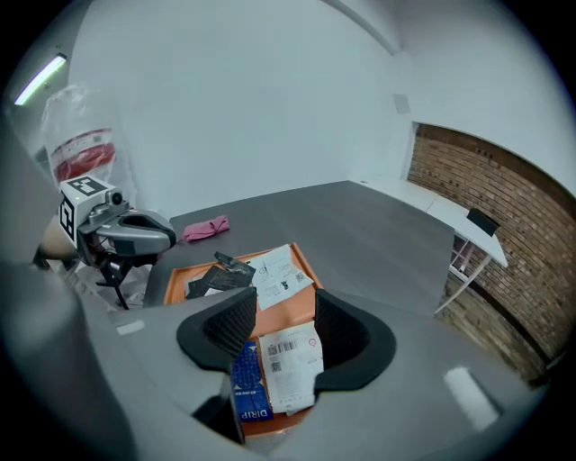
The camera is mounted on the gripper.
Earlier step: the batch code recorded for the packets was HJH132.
- how far away is the spot at pixel (256, 236) from the camera in this shot
Measure in centimetres.
- 42.2 cm
- Tell me the distance from the viewpoint to the white labelled packet at (274, 271). Measure in centimetres.
- 20.6 cm
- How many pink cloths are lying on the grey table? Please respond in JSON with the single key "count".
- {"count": 1}
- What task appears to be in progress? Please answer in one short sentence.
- A gripper appears to be handling packets in a tray on a table.
- What's the camera's distance to the spot at pixel (408, 288)? Measure in centimetres.
- 23.8 cm
- Looking at this photo, what's the depth of the dark packet at (214, 276)? Measure in centimetres.
- 19.6 cm
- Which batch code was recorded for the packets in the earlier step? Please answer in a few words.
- Batch code HJH132
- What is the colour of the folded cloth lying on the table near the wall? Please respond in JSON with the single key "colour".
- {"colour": "pink"}
